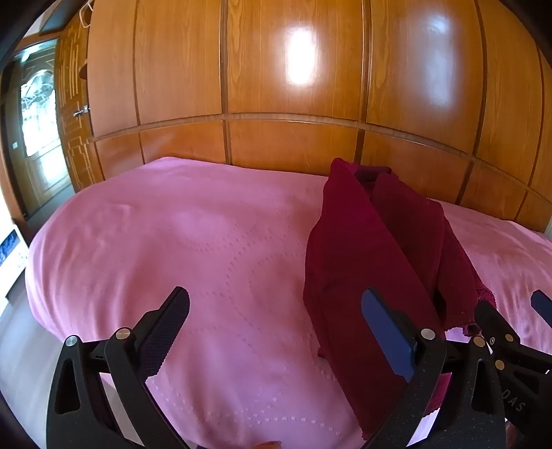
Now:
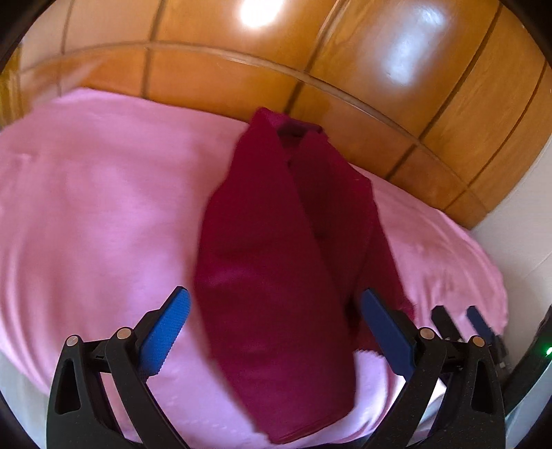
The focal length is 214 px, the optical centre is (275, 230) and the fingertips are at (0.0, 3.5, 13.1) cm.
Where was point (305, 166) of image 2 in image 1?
[384, 201]
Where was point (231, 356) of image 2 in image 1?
[335, 352]
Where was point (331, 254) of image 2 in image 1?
[417, 258]
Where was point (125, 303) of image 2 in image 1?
[245, 315]
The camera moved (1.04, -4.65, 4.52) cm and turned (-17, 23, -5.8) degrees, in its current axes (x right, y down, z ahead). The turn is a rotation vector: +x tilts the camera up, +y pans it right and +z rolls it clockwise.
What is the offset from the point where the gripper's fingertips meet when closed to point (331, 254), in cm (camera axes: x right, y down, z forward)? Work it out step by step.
Match in image 1: (417, 258)
Lens distortion: too large to triangulate
Estimated depth ≈ 20.3 cm
Right of the camera ≈ 5.5 cm
Down from the camera ≈ 2.3 cm
Offset = (right, down, depth) - fingertips = (5.5, 2.3, 20.3) - (0.0, 3.5, 13.1) = (5.5, -1.2, 7.2) cm
Between the fingers? no
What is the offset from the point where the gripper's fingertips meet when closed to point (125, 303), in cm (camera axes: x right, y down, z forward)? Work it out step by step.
Match in image 1: (245, 315)
Lens distortion: too large to triangulate
Estimated depth ≈ 14.8 cm
Right of the camera ≈ -13.4 cm
Down from the camera ≈ 6.5 cm
Offset = (right, down, depth) - fingertips = (-13.4, 6.5, 14.8) - (0.0, 3.5, 13.1) = (-13.4, 3.0, 1.7) cm
Between the fingers? no
